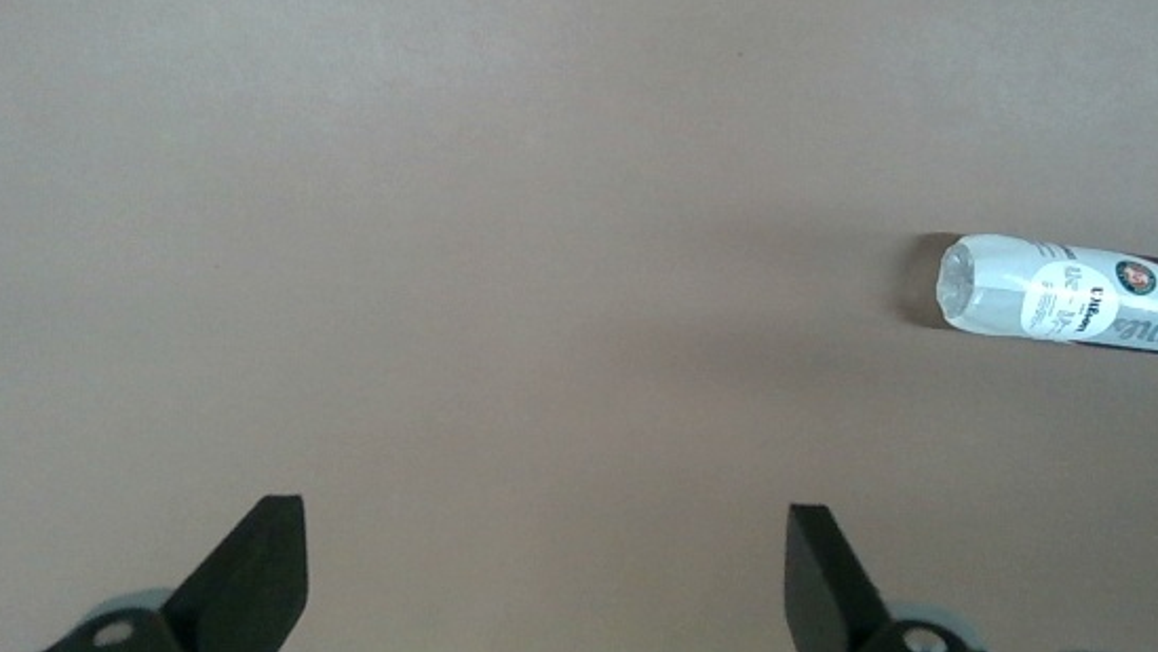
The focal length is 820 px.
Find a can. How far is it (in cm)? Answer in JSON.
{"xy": [1007, 285], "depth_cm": 58.5}
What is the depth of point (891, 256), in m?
0.65
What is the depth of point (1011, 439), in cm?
68.0
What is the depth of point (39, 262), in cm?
63.5
